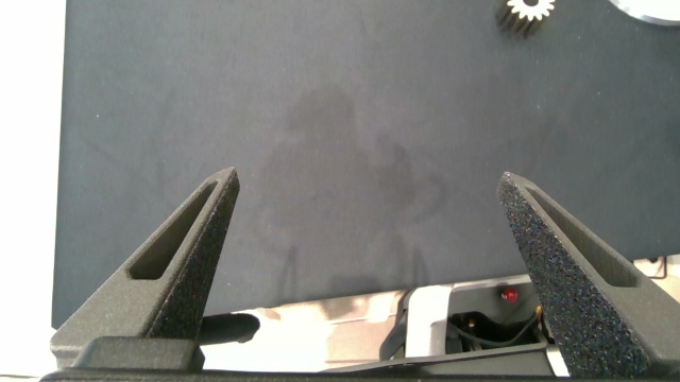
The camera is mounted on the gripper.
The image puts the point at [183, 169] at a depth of 31 centimeters.
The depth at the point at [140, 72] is 33 centimeters.
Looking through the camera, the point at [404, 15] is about 34 centimeters away.
